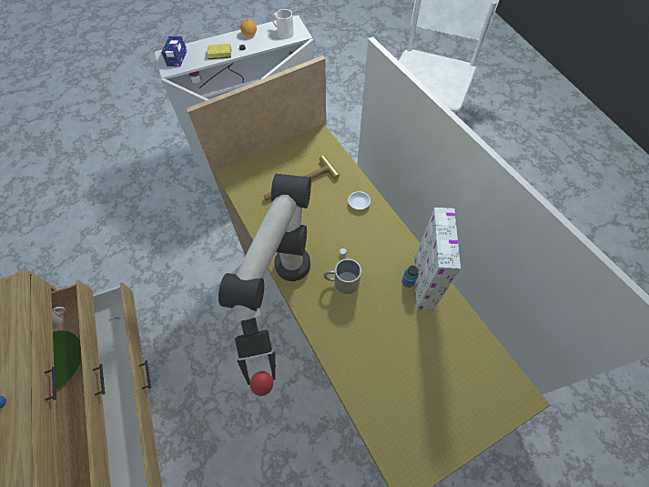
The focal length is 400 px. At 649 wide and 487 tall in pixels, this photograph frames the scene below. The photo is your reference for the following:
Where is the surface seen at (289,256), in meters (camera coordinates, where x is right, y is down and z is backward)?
(-0.106, 0.039, -1.213)

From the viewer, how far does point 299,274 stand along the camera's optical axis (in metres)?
1.29

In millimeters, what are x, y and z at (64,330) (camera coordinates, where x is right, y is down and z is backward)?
(-1086, 365, -1623)

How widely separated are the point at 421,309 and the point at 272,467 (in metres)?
1.06

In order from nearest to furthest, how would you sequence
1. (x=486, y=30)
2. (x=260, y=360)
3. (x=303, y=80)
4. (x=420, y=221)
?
(x=303, y=80), (x=420, y=221), (x=260, y=360), (x=486, y=30)

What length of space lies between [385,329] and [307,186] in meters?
0.50

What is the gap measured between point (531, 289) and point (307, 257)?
729 mm

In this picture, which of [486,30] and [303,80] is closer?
[303,80]

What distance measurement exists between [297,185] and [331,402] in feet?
3.92

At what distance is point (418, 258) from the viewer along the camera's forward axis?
1.28 meters

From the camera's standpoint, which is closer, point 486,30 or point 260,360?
point 260,360

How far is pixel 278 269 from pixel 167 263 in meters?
1.21

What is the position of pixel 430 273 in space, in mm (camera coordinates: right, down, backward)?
(289, 82, -1088)

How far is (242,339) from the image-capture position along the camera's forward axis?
1053 millimetres

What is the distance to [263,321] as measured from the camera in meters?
2.06

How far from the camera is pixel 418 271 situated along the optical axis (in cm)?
127.0

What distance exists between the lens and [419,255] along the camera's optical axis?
4.171 feet

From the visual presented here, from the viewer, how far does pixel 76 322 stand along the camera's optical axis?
1.66 meters

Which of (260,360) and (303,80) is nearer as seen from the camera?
(303,80)

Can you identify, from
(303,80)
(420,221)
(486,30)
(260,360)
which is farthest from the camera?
(486,30)

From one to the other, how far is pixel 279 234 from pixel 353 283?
29.3 centimetres

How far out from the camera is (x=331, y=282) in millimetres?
1313

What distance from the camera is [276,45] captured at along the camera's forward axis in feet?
6.38
